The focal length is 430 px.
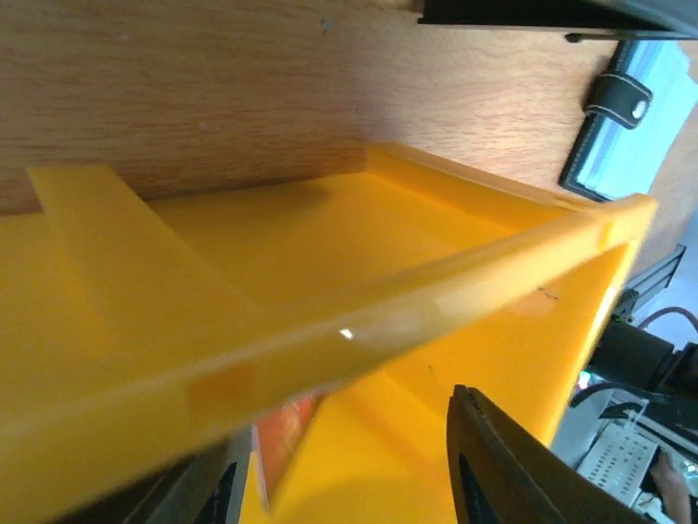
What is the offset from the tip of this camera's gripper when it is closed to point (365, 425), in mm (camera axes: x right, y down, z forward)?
(7, 31, 70)

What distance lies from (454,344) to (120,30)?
0.14 meters

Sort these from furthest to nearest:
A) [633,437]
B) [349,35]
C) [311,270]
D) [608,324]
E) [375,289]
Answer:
[633,437]
[608,324]
[349,35]
[311,270]
[375,289]

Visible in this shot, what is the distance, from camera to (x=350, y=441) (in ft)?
0.52

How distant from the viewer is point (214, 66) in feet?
0.34

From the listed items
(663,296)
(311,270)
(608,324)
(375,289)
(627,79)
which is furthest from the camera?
(663,296)

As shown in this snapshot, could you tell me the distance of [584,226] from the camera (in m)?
0.09

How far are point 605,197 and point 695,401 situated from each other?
0.696 ft

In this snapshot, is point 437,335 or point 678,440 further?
point 678,440

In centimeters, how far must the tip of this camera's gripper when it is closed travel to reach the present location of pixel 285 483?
6.5

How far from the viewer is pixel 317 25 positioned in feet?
0.38

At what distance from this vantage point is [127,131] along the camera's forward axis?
0.315 ft

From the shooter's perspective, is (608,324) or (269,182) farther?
(608,324)

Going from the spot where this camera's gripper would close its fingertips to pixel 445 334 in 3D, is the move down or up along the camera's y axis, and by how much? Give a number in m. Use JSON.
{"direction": "up", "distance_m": 0.022}

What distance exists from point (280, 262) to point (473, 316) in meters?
0.04

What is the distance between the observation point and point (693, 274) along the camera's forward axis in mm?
634

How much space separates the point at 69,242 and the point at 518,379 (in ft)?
0.45

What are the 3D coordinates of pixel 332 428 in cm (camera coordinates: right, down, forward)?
(-0.5, 6.5, 16.3)

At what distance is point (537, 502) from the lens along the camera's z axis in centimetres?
5.3

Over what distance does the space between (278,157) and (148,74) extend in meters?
0.04

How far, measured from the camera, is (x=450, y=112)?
166 millimetres

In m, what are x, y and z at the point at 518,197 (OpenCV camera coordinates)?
(0.041, -0.015, 0.101)

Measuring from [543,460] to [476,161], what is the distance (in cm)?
15.1

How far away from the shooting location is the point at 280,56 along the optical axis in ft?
0.37

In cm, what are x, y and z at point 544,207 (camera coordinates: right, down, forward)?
(4.5, -1.2, 9.6)

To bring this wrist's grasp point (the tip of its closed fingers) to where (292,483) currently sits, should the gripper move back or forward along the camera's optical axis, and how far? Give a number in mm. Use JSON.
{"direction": "forward", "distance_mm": 46}

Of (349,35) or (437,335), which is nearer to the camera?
(437,335)
